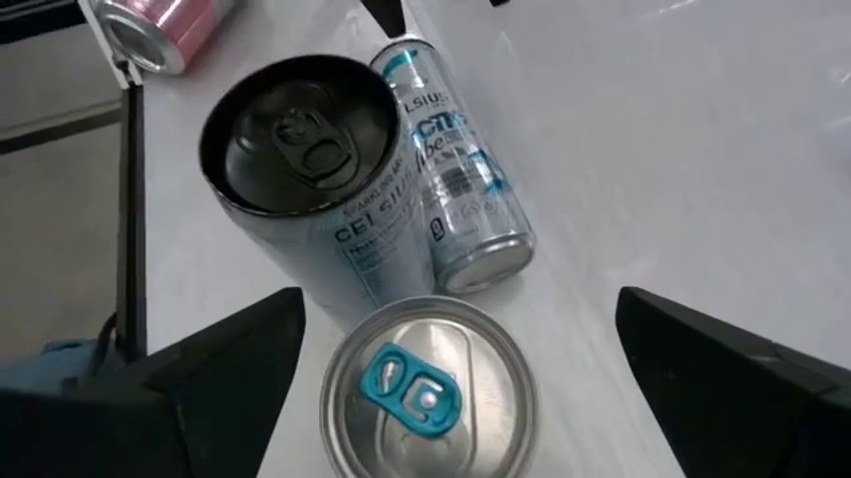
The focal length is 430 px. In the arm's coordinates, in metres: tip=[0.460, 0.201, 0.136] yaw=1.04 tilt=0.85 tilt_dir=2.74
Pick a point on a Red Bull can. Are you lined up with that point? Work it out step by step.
Red Bull can: at (428, 391)
Going straight down, the gripper lands at: (467, 319)
Gap right in the picture ≈ -0.010 m
Gap up in the picture ≈ -0.019 m
Picture right, in the arm's axes = (cos(yaw), sin(yaw)) = (cos(1.04), sin(1.04)) = (0.506, 0.862)
Picture up, in the arm's axes = (-sin(yaw), cos(yaw)) = (-0.862, 0.506)
Move = gap right · picture right + gap up · picture up = -0.010 · (0.506, 0.862) + (-0.019) · (-0.862, 0.506) = (0.011, -0.018) m
Target = tip + move = (0.460, 0.201) + (0.011, -0.018) = (0.471, 0.183) m
Distance to move = √(0.011² + (-0.018)²) = 0.021 m
Lined up (within 0.02 m)? 0.021 ≥ 0.02, so no
